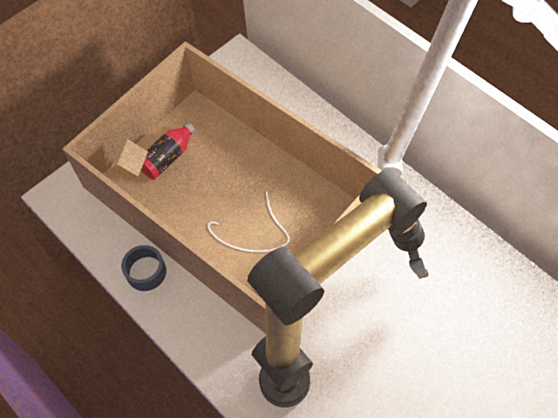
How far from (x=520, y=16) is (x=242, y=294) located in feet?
2.451

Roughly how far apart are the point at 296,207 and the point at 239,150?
218mm

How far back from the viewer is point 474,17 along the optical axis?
2983 millimetres

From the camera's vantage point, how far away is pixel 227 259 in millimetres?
1670

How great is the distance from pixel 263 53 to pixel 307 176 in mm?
407

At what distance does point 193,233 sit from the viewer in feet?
5.595

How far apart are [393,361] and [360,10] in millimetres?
755

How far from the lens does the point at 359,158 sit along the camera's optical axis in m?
1.590

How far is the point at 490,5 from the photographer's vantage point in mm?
3012

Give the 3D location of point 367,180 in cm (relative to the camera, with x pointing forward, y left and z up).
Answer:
(162.5, -19.7, 6.3)

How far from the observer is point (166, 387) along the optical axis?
2.296 m

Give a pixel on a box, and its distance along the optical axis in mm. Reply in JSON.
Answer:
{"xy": [129, 160], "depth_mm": 1674}

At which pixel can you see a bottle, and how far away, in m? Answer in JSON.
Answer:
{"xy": [166, 151], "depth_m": 1.748}

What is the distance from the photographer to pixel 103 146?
1.732m

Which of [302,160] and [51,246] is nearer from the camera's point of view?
[302,160]

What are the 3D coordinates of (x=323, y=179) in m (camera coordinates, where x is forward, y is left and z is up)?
(1.762, -0.106, 0.071)

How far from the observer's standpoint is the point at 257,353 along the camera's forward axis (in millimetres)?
1371

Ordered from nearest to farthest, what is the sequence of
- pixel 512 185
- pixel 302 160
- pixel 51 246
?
1. pixel 512 185
2. pixel 302 160
3. pixel 51 246

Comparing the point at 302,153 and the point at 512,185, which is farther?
the point at 302,153
